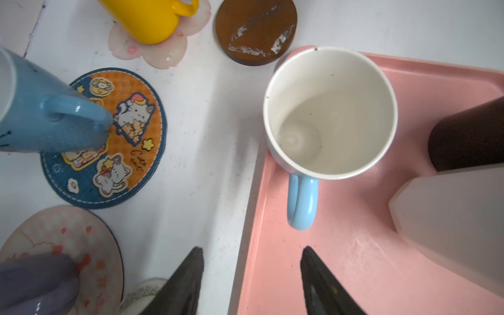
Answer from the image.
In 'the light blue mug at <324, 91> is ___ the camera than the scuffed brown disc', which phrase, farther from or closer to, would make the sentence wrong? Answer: farther from
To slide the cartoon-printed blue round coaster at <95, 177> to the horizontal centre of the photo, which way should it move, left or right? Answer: right
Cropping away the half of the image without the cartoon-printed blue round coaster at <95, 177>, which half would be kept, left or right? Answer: left
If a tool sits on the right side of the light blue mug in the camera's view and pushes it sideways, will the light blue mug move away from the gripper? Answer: no
